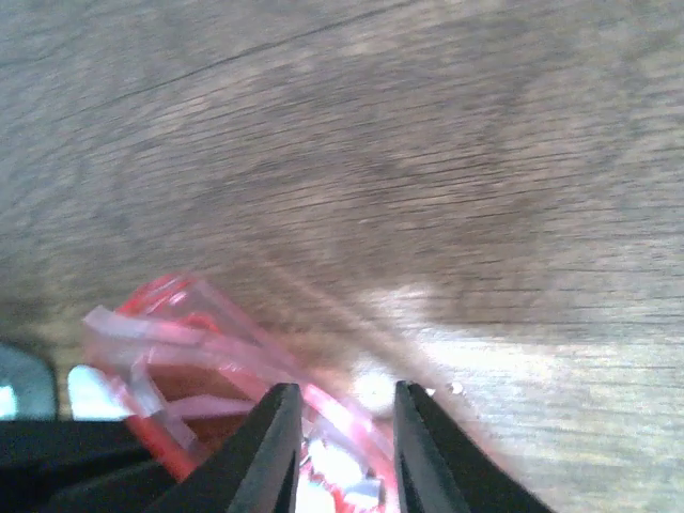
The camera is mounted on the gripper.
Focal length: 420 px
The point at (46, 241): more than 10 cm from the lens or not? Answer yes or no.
Yes.
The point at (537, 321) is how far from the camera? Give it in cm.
~11 cm.
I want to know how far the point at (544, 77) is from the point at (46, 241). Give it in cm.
~17 cm.
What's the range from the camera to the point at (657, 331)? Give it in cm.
~10 cm.
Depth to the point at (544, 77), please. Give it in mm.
~92 mm.
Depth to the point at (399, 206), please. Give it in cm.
~11 cm.
